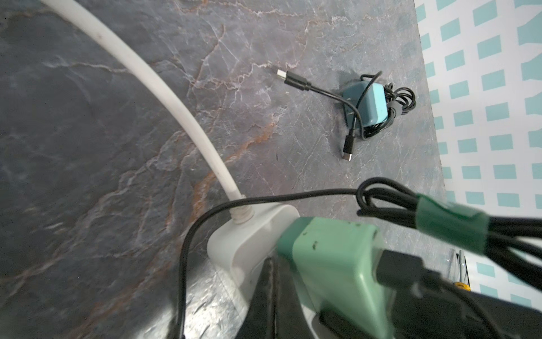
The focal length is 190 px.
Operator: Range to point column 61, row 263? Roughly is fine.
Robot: 7 cm
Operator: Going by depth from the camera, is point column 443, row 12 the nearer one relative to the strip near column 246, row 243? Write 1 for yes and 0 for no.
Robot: 0
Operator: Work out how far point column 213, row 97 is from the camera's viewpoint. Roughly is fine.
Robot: 12 cm
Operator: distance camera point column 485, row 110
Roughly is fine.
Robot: 39 cm
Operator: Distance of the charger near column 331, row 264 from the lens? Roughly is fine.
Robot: 8 cm
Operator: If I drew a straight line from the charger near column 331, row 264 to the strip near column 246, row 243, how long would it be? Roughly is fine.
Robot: 4 cm
